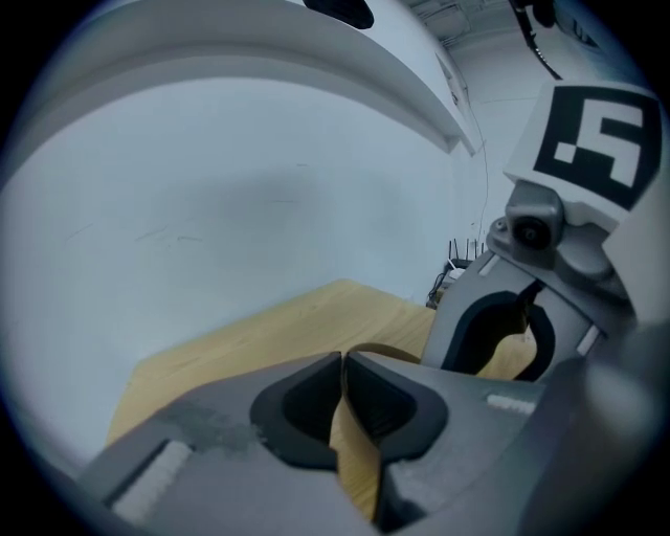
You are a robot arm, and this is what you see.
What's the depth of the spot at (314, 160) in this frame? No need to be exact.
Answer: 33 cm
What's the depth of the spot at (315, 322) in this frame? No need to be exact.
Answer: 28 cm
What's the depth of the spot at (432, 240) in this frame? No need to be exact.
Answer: 70 cm
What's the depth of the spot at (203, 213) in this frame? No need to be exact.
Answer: 23 cm
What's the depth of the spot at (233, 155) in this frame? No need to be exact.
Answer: 24 cm
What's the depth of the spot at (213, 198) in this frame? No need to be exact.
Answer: 24 cm
